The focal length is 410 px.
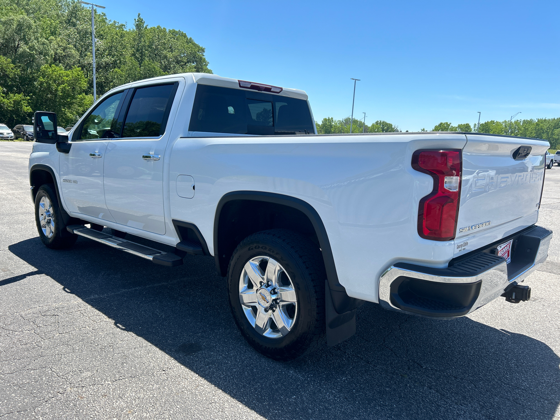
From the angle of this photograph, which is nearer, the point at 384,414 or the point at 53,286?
the point at 384,414

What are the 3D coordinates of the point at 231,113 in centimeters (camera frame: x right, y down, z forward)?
(-47, -94, 402)

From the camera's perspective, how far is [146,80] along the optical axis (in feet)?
14.2

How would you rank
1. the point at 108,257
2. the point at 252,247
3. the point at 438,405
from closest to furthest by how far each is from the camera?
the point at 438,405
the point at 252,247
the point at 108,257

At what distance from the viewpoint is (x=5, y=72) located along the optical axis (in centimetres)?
4294

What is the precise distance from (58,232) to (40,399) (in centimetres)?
334

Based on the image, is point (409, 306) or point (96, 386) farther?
point (96, 386)

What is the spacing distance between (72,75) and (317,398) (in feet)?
173

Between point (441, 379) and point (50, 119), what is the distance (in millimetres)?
4976

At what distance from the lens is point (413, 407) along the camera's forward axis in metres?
2.44

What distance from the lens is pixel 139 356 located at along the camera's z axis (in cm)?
295

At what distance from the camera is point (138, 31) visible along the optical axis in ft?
259

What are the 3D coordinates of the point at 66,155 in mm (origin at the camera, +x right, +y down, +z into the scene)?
(-2609, -669, 5020)

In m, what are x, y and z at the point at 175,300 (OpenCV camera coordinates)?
(-1.02, 0.88, 3.99)

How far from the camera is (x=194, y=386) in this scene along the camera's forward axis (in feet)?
8.57

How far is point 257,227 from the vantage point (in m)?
3.42

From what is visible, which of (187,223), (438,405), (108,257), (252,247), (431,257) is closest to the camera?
(431,257)

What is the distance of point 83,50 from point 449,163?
65.1 meters

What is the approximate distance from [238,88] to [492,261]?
2807mm

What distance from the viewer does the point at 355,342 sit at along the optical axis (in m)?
3.25

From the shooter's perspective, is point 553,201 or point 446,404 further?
point 553,201

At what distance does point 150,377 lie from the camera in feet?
8.86

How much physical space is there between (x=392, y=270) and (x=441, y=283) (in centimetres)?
25
